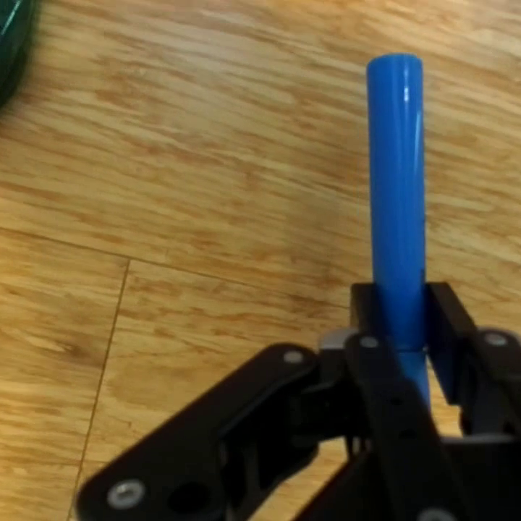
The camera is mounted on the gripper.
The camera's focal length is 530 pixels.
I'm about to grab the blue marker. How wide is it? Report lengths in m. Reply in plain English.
A grasp on the blue marker requires a jaw opening of about 0.016 m.

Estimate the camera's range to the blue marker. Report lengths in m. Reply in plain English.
The picture puts the blue marker at a depth of 0.158 m.

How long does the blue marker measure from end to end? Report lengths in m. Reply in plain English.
The real-world length of the blue marker comes to approximately 0.091 m.

